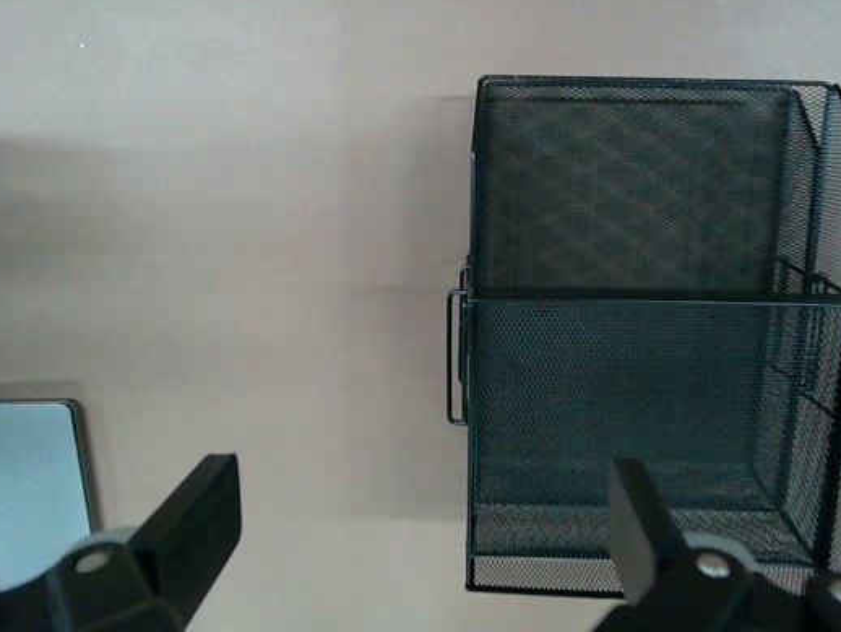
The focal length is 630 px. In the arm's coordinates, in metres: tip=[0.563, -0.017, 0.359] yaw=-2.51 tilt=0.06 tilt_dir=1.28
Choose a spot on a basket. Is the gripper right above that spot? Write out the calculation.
Basket: at (659, 371)
Going straight down, the gripper lands at: (466, 287)
Offset right in the image: about 0.157 m
Offset up in the image: about -0.106 m
Image right, in the arm's axes = (cos(yaw), sin(yaw)) = (cos(-2.51), sin(-2.51)) = (-0.807, -0.590)
Image up, in the arm's axes = (-sin(yaw), cos(yaw)) = (0.590, -0.807)
Move = offset right * image right + offset up * image up = 0.157 * (-0.807, -0.590) + (-0.106) * (0.590, -0.807) = (-0.189, -0.007) m
New position = tip + move = (0.563, -0.017) + (-0.189, -0.007) = (0.374, -0.024) m
Distance to move = sqrt((-0.189)^2 + (-0.007)^2) = 0.189 m
Lined up (within 0.02 m)? 0.189 >= 0.02, so no
